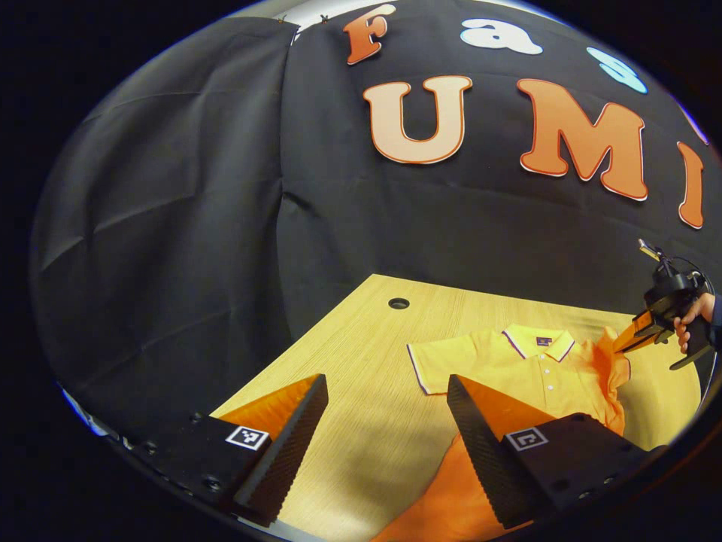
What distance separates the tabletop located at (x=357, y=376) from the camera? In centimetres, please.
41.5
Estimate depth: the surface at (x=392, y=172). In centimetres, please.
63.4
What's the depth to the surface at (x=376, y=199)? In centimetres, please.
69.5
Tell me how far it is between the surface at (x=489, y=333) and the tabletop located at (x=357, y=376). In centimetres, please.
32.0
